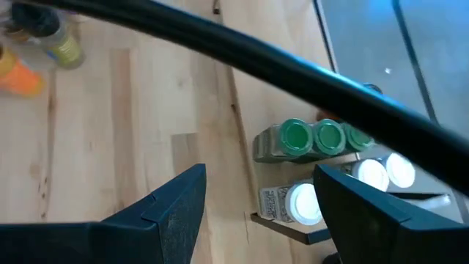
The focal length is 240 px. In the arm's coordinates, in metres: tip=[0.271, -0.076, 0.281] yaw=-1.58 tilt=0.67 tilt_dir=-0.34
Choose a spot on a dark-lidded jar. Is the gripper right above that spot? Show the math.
Dark-lidded jar: at (282, 144)
Going straight down, the gripper lands at: (199, 190)
Error right in the picture ~ 0.079 m
Error up in the picture ~ 0.050 m
Picture right, in the arm's axes = (cos(yaw), sin(yaw)) = (cos(-1.58), sin(-1.58)) = (-0.009, -1.000)
Picture up, in the arm's axes = (-sin(yaw), cos(yaw)) = (1.000, -0.009)
Move = error right * picture right + error up * picture up = 0.079 * (-0.009, -1.000) + 0.050 * (1.000, -0.009) = (0.049, -0.079) m
New position = tip + move = (0.271, -0.076) + (0.049, -0.079) = (0.320, -0.155) m
Distance to move = sqrt(0.049**2 + (-0.079)**2) = 0.093 m
Lined up (within 0.02 m)? 0.093 >= 0.02, so no
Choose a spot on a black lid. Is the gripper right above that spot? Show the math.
Black lid: at (37, 18)
Going straight down, the gripper lands at: (199, 190)
Error right in the picture ~ -0.216 m
Error up in the picture ~ 0.196 m
Picture right, in the arm's axes = (cos(yaw), sin(yaw)) = (cos(-1.58), sin(-1.58)) = (-0.009, -1.000)
Picture up, in the arm's axes = (-sin(yaw), cos(yaw)) = (1.000, -0.009)
Move = error right * picture right + error up * picture up = -0.216 * (-0.009, -1.000) + 0.196 * (1.000, -0.009) = (0.198, 0.214) m
New position = tip + move = (0.271, -0.076) + (0.198, 0.214) = (0.469, 0.138) m
Distance to move = sqrt(0.198**2 + 0.214**2) = 0.292 m
Lined up (within 0.02 m)? 0.292 >= 0.02, so no
